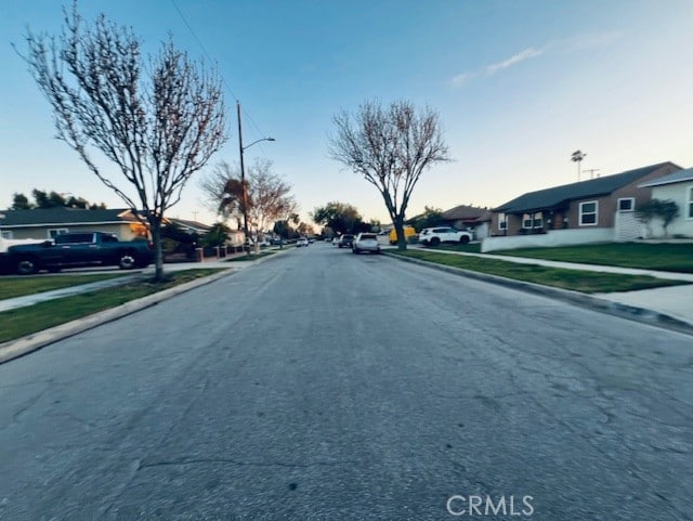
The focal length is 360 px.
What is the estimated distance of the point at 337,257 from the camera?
86.2 feet

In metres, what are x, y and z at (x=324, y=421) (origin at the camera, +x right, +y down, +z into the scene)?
(-0.19, 1.38, 3.04)

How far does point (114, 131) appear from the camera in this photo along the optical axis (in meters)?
11.5

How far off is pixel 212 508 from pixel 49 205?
7790cm

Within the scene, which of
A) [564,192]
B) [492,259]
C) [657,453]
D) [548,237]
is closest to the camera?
[657,453]

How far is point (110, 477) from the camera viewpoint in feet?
8.02

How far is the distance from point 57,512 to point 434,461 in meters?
2.36

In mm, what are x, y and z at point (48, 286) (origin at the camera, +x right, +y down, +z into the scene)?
(-10318, 899, 12344)

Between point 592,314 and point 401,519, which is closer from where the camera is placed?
point 401,519

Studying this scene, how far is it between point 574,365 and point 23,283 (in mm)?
17616

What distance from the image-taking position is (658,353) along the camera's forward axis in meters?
4.52

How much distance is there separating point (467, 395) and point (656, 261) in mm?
13588

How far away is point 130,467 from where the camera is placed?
254 cm

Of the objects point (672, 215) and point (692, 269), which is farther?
point (672, 215)

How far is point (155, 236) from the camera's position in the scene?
12.9 meters

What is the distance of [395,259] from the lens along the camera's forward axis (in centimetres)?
2378

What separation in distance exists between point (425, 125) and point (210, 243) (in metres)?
19.0

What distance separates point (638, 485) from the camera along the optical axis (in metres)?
2.18

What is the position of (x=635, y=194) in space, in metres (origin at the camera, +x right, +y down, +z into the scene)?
(20.49, -4.69, 25.34)

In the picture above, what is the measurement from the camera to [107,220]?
34531 mm

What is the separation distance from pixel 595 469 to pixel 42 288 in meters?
15.0

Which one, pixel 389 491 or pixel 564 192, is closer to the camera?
pixel 389 491

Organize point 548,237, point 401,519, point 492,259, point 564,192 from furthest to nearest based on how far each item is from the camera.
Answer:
1. point 564,192
2. point 548,237
3. point 492,259
4. point 401,519
